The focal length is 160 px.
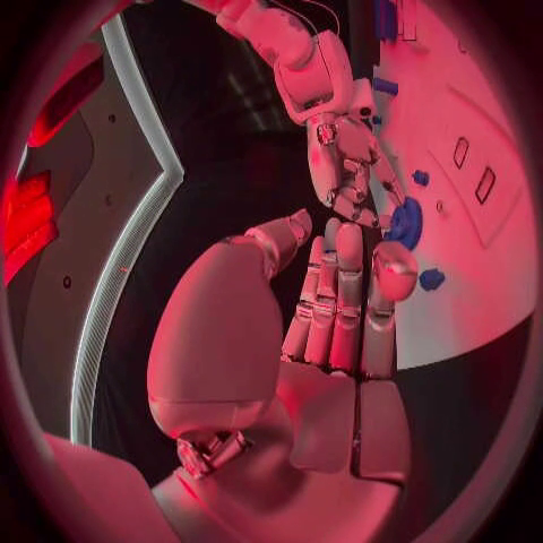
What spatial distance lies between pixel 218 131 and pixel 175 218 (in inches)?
32.31

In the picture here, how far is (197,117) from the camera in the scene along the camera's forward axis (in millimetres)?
1128

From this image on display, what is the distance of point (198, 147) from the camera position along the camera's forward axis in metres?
1.378

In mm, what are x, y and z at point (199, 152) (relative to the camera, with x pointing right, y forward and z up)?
(-859, 1415, 1080)

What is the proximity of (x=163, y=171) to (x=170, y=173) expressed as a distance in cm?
9.0

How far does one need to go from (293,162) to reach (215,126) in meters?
0.869

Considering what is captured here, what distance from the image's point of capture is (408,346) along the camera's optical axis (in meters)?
0.149

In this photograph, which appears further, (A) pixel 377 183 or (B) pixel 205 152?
(B) pixel 205 152

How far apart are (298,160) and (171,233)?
125.1 cm

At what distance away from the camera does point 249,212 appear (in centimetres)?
104.7

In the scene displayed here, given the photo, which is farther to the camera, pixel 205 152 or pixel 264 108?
pixel 205 152

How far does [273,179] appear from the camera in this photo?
110.0 cm

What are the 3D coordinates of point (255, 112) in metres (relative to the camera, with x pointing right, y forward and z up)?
(-0.178, 1.058, 1.103)

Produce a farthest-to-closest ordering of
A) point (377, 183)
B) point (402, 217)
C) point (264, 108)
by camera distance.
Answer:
point (264, 108) > point (377, 183) > point (402, 217)

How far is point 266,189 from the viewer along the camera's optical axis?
3.540 feet

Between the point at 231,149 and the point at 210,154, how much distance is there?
27.0cm

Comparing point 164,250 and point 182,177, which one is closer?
point 164,250

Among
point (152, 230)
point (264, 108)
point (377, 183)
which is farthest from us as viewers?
point (152, 230)

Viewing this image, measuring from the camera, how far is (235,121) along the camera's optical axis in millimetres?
1144

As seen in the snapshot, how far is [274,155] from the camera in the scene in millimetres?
1212

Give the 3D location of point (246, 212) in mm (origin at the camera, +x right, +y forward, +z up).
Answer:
(-211, 1055, 339)

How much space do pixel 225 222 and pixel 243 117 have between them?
2.717 feet

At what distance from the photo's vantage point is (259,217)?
1.000 meters
